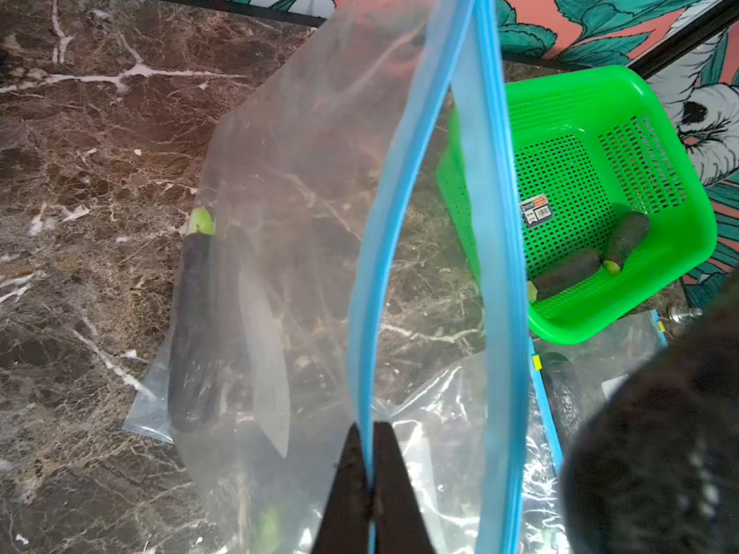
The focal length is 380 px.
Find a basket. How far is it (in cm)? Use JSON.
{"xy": [599, 148], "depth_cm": 59.3}
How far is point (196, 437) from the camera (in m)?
0.312
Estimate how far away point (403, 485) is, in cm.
7.2
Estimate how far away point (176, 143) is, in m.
0.373
